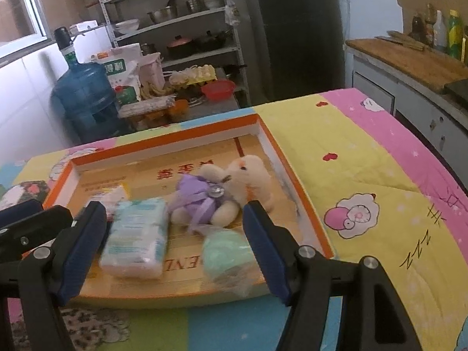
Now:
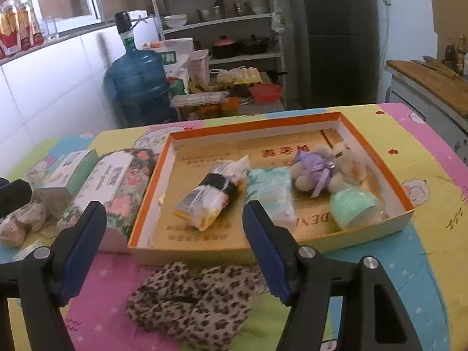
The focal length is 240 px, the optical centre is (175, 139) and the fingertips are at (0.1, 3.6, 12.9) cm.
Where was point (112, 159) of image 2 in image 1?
[9, 194]
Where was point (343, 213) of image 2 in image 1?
[206, 267]
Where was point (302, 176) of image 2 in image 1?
[178, 208]
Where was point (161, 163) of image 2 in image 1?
[54, 195]
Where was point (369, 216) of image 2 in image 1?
[229, 278]
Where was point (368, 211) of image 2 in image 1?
[231, 272]
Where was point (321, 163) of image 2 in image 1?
[203, 191]
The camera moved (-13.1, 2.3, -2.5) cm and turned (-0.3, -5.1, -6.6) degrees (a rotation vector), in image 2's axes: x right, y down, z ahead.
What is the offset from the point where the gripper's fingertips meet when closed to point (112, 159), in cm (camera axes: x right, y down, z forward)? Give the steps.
Match in image 1: (9, 194)
Lens distortion: too large to triangulate
Depth ≈ 31.7 cm
Right of the camera ≈ -8.6 cm
Down from the camera ≈ 2.8 cm
Offset = (right, down, depth) - fingertips = (-8.6, 2.8, 31.7) - (0.1, 3.6, 12.9) = (-8.7, -0.8, 18.8) cm
Is that point where the fingertips would close? no
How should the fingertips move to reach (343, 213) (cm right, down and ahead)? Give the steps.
Match in image 1: (206, 267)
Lens distortion: too large to triangulate
Depth ≈ 17.6 cm
Right of the camera ≈ 15.7 cm
Down from the camera ≈ 6.9 cm
Offset = (right, down, depth) - fingertips = (15.7, 6.9, 17.6) - (0.1, 3.6, 12.9) = (15.6, 3.3, 4.7) cm
Is that point where the fingertips would close? no
